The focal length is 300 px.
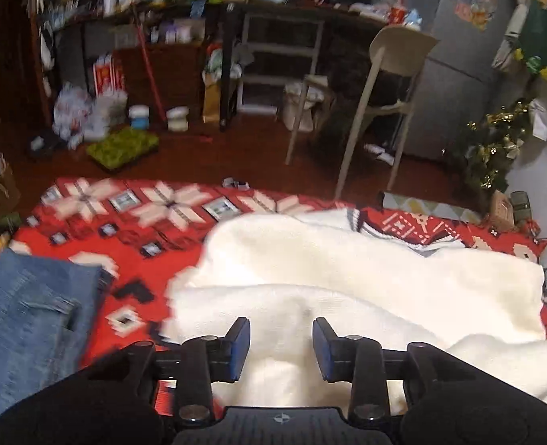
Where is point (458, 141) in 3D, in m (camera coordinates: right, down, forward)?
(1.035, -0.488, 1.418)

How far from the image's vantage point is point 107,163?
1.195 metres

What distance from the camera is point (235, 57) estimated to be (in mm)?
1483

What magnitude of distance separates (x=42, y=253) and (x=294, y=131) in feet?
3.764

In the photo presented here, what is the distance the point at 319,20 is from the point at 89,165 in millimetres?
1451

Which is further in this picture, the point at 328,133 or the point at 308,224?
the point at 328,133

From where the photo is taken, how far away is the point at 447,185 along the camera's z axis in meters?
1.466

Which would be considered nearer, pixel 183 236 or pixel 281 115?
pixel 183 236

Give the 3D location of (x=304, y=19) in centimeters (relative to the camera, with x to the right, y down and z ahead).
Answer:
(16.4, -117.5, 142.7)

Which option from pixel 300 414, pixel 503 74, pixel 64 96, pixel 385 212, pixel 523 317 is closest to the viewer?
pixel 300 414

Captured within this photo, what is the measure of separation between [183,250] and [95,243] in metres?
0.107

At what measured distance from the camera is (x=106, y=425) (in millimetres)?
45

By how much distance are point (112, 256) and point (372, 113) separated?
98.2 cm

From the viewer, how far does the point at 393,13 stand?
3.707 ft

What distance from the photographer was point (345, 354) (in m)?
0.095

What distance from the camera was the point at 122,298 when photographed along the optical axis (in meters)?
0.248

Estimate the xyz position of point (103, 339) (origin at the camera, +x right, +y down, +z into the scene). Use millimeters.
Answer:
(-150, 97, 215)

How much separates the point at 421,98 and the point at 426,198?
21.69 inches

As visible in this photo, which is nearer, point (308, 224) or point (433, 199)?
point (308, 224)

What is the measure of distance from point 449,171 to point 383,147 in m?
0.446

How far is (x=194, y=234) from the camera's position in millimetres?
318

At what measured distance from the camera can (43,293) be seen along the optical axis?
0.675 feet

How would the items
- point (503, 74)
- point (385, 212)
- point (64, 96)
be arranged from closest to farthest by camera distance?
1. point (385, 212)
2. point (503, 74)
3. point (64, 96)
